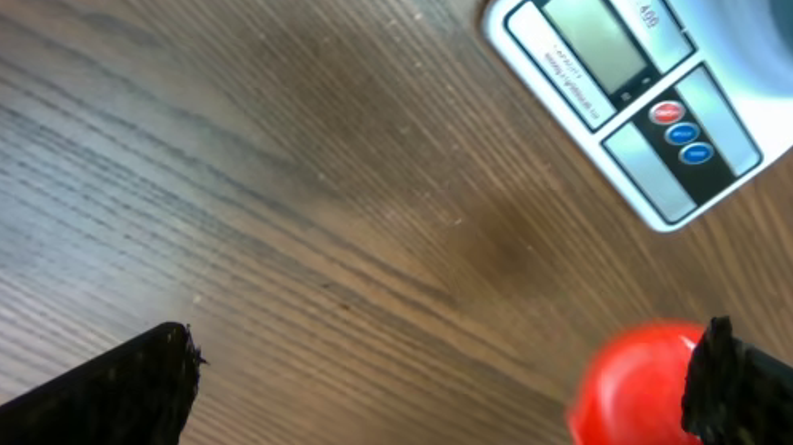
Which side should I shove the blue button at (694,155) from, left or right, so it slides out of the frame across the closer side edge? Answer: left
Would shifting the gripper slightly rightward, as seen by the camera, bring it nearer to the blue button at (694,155)? Answer: yes
To slide the white scale at (631,34) away from the centre of the photo, which side of it should I push, left or right? Answer: left
